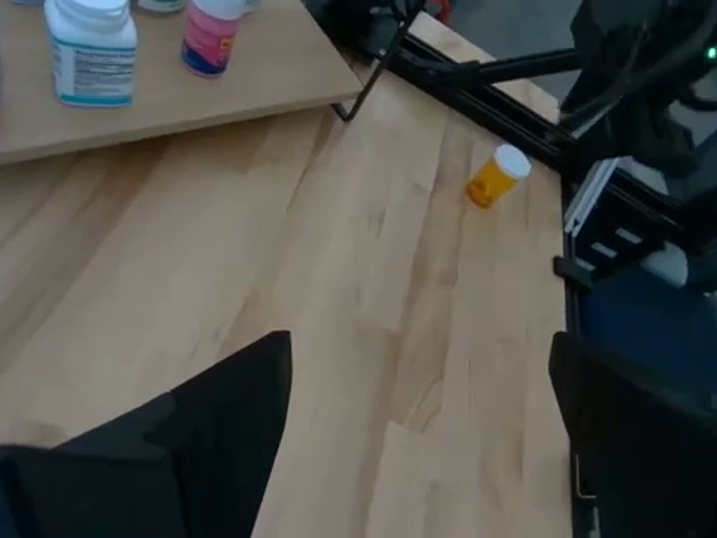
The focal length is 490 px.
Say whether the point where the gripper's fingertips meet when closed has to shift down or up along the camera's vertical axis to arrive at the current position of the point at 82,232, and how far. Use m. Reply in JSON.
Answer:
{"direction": "up", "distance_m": 0.046}

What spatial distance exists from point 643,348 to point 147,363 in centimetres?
97.0

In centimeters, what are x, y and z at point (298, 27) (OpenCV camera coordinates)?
(-6.2, -25.2, 50.8)

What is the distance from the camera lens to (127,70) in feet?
1.124

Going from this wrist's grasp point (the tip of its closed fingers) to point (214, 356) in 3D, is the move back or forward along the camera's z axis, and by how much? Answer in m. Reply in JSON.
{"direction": "forward", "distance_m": 0.247}

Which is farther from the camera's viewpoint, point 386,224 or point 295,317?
point 386,224

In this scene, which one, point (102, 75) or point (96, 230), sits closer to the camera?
point (102, 75)

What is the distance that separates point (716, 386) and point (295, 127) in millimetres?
1092

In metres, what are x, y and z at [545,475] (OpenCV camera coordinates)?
(0.171, 0.189, 0.429)

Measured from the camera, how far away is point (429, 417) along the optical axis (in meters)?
0.407

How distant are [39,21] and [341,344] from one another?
1.101 ft

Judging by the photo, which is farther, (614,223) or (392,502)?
(614,223)

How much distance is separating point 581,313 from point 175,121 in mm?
487

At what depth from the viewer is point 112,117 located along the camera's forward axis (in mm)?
361

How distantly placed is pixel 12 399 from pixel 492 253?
1.453ft

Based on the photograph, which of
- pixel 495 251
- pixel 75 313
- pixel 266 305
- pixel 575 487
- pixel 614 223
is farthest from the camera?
pixel 614 223

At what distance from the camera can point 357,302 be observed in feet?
1.414

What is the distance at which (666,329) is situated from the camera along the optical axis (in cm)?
103.5

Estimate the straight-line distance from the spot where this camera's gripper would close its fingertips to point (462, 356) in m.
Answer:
0.359

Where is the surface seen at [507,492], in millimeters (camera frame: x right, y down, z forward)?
(128, 192, 405)

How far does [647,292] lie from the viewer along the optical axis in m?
1.046

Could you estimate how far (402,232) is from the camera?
495 mm

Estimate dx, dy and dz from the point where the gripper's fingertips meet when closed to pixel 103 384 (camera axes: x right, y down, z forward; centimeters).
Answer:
(-18.0, 5.5, 20.9)

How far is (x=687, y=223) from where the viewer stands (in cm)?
72.4

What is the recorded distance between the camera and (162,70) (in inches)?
15.81

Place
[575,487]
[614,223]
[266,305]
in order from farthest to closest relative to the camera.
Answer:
[614,223] → [575,487] → [266,305]

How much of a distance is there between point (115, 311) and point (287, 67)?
0.904 ft
